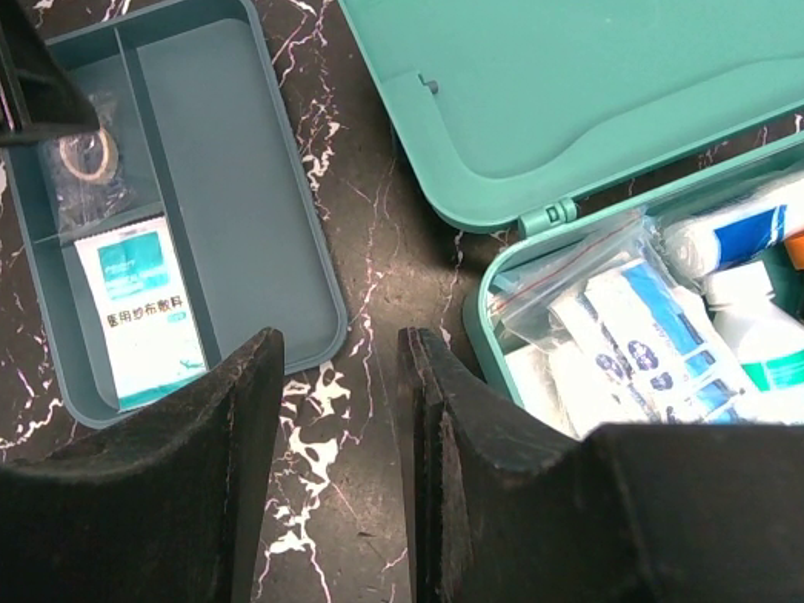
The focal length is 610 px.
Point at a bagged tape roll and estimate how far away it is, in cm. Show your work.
Pixel: (724, 237)
Edges: (743, 198), (765, 249)
Apparent span = √((765 − 743)² + (249 − 198)²) = 56 px
Actual span ≈ 2.6 cm
Distance from the camera = focal length × actual span ÷ apparent span = 610 × 2.6 ÷ 56 = 28.3 cm
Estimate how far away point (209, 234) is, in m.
0.343
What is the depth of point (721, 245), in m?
0.282
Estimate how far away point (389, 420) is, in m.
0.330
